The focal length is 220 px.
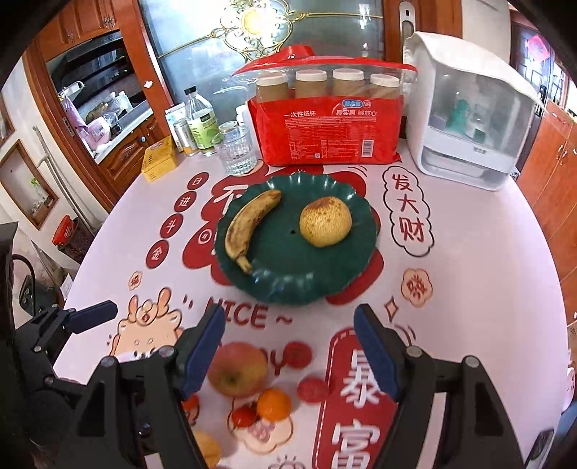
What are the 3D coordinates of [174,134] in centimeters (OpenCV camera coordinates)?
(-33.7, -33.2, 52.0)

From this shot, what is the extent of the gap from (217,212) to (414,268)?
1.115 ft

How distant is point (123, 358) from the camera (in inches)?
9.66

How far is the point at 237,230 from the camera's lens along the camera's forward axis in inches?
11.85

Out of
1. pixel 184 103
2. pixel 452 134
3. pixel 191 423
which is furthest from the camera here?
pixel 184 103

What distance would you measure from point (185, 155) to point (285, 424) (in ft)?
2.170

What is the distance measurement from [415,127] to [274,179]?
0.970 feet

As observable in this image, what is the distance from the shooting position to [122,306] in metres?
0.300

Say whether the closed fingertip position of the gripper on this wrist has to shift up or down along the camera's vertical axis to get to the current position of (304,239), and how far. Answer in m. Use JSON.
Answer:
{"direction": "up", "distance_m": 0.050}

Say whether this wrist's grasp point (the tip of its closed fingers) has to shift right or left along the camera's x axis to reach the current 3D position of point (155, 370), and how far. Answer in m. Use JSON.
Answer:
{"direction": "left", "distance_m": 0.049}

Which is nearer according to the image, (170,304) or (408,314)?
(408,314)

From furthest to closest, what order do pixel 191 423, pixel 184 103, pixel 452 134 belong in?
pixel 184 103 > pixel 452 134 > pixel 191 423

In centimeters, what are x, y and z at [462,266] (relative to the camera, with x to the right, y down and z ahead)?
(26.1, 2.7, 25.6)

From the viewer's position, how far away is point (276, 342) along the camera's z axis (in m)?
0.247

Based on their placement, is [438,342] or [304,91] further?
[304,91]

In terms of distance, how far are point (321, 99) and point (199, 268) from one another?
1.098ft

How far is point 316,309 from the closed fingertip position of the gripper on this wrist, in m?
0.143

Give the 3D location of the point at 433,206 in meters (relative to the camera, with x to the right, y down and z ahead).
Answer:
(0.254, -0.074, 0.325)

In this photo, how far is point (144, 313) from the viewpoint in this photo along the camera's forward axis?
0.287m

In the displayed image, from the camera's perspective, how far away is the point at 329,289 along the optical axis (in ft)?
0.832

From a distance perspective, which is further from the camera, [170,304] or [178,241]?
[178,241]

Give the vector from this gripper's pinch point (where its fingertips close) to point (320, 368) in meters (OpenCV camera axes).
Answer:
(0.035, 0.100, 0.093)

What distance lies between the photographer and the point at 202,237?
35.5cm

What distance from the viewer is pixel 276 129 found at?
35.1 centimetres

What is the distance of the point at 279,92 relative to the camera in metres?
0.297

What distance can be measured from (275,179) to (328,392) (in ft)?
1.084

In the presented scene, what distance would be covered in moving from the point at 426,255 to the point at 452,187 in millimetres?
195
